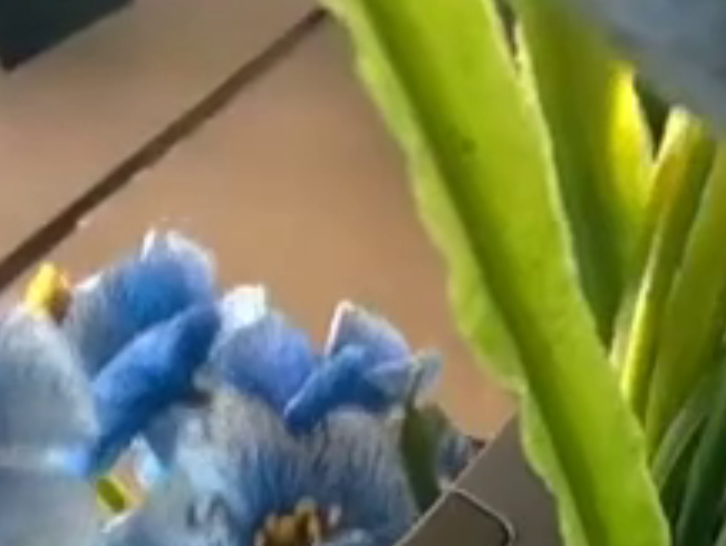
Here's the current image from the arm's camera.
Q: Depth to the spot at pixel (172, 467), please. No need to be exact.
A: 15 centimetres
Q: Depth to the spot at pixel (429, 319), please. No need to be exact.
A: 217 centimetres
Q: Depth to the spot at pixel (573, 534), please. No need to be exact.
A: 7 centimetres
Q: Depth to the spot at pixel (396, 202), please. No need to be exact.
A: 257 centimetres
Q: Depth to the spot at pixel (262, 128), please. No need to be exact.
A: 289 centimetres
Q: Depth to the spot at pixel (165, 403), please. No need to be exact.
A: 16 centimetres
